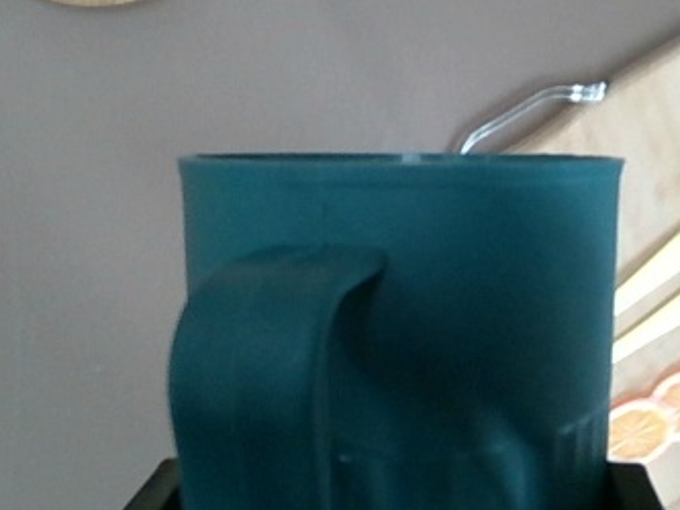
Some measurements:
What's the 3D distance the point at (231, 345) to the point at (384, 462) (centimetres)?
3.1 centimetres.

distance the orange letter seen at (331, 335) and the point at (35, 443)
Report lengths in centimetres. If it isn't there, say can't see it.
can't see it

Find the cup. Give the pixel, then the depth in centimetres. If it isn't there, say can't see it.
(407, 396), 11.1 centimetres

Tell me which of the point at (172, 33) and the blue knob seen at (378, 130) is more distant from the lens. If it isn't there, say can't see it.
can't see it

Compute the depth of the point at (205, 247) in camera coordinates. Report lengths in centimetres.
11.9 centimetres.

